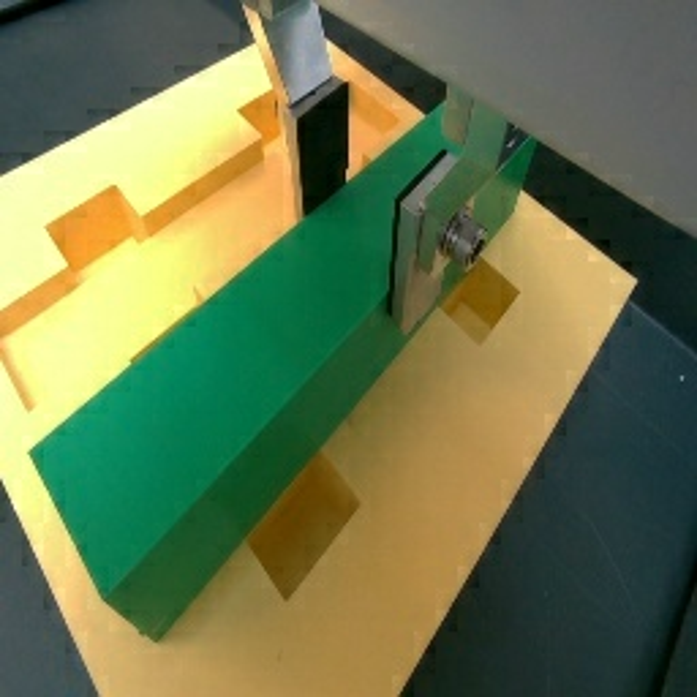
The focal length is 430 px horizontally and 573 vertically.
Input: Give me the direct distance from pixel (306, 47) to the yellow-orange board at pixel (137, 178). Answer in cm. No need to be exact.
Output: 11cm
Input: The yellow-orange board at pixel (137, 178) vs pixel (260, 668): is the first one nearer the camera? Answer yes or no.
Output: No
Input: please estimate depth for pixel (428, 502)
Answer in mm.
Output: 141mm
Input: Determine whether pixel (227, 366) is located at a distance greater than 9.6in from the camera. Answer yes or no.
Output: No
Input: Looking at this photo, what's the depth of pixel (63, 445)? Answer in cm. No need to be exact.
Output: 10cm
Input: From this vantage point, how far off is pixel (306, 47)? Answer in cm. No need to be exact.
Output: 12cm
